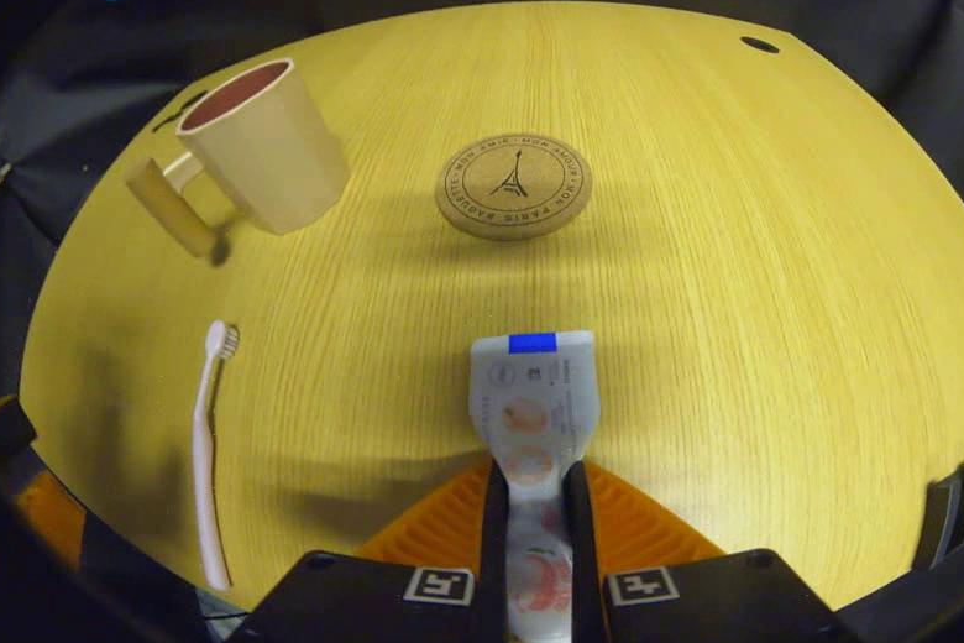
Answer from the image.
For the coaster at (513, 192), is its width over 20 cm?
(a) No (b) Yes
a
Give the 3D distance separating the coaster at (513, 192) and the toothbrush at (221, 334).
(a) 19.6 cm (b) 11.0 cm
a
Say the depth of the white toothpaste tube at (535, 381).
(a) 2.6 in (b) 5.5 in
b
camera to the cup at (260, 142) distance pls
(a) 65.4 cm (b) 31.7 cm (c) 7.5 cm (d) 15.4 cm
d
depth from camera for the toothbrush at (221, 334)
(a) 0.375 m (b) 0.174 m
b
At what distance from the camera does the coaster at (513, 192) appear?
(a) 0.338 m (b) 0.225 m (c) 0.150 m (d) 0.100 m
b
